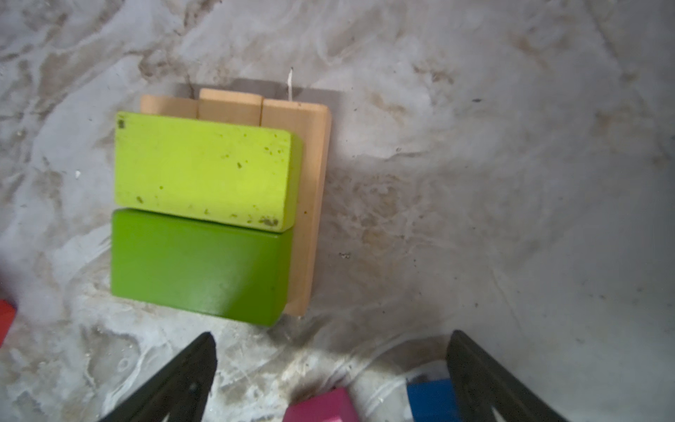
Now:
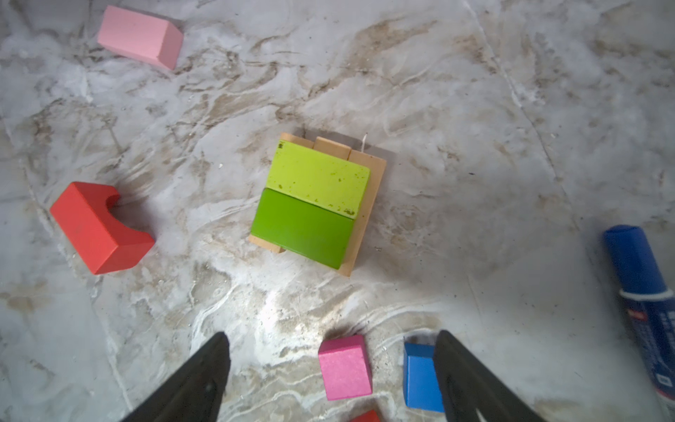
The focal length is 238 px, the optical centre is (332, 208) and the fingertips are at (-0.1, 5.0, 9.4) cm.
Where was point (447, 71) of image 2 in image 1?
out of view
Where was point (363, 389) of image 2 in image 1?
out of view
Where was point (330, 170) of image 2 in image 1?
[219, 150]
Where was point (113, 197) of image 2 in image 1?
out of view
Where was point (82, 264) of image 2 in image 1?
out of view
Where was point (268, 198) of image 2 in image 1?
[123, 226]
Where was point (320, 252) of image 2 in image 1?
[239, 301]
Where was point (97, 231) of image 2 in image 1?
out of view
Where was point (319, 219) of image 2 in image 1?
[220, 244]
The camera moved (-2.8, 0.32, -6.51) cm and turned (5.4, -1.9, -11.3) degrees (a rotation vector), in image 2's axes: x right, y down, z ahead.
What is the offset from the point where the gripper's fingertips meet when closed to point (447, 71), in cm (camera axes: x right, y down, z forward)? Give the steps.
In image 1: out of view, so can't triangulate
Depth ≈ 16.1 cm
Right of the camera ≈ 7.8 cm
Down from the camera ≈ -8.7 cm
Offset = (right, down, depth) - fingertips = (7.8, -8.7, 16.1) - (-0.1, 5.0, 9.4) = (7.9, -13.7, 6.7) cm
Would closing now pinch that exact spot? no
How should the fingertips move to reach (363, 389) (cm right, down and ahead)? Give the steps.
In image 1: out of view, so can't triangulate
Depth ≈ 15.0 cm
Right of the camera ≈ 2.0 cm
Down from the camera ≈ 10.7 cm
Offset = (right, down, depth) - fingertips = (2.0, 10.7, 15.0) - (-0.1, 5.0, 9.4) = (2.1, 5.7, 5.6) cm
Would closing now pinch that exact spot? no
